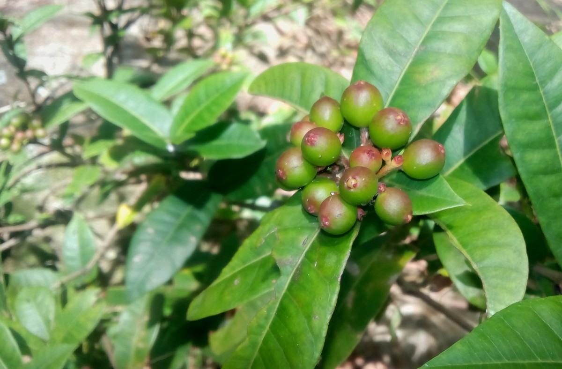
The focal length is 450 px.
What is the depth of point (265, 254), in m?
0.107
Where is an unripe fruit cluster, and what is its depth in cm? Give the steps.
Location: (363, 165)
Edge pixels: (277, 173), (442, 145)
Apparent size = √((442 - 277)² + (173 - 145)²) = 167 px
Physical size ≈ 3.3 cm
Depth = focal length · physical size / apparent size = 450 · 3.3 / 167 = 8.9 cm
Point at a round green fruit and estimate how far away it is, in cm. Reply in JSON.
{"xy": [360, 103], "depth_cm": 9.2}
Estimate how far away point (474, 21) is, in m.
0.098
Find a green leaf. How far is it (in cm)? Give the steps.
Location: (488, 244)
Edge pixels: (453, 178), (516, 301)
Apparent size = √((516 - 453)² + (301 - 178)²) = 138 px
Physical size ≈ 2.7 cm
Depth = focal length · physical size / apparent size = 450 · 2.7 / 138 = 8.8 cm
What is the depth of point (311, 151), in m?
0.088
